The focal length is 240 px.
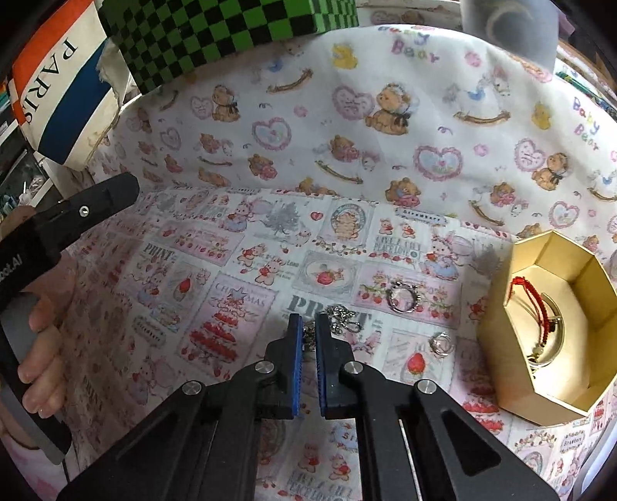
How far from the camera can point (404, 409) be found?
63 mm

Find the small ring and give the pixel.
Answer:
(440, 342)

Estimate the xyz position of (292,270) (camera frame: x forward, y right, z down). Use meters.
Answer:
(0.169, -0.012, 0.008)

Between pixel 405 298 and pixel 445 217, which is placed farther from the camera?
pixel 445 217

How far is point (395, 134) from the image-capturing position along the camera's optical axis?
137 mm

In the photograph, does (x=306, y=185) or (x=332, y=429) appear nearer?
(x=332, y=429)

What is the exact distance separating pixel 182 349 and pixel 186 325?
18 mm

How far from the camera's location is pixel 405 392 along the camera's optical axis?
6.8 cm

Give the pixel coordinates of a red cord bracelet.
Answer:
(534, 299)

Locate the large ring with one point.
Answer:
(403, 297)

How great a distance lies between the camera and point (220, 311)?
0.157m

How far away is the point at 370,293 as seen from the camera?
14.7 cm

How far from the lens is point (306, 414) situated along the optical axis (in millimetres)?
110

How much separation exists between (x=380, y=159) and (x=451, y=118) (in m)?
0.063

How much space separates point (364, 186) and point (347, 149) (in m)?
0.036

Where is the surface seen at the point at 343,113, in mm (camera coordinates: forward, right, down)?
(138, 24, -100)

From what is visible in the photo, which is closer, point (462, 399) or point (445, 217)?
point (462, 399)

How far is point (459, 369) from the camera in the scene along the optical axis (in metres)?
0.106

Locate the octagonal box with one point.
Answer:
(548, 397)

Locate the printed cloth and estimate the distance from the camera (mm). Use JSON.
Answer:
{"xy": [239, 247], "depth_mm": 188}

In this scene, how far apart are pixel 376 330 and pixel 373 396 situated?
0.071 metres

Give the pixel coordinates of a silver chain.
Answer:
[341,318]

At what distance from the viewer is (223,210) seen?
218 mm
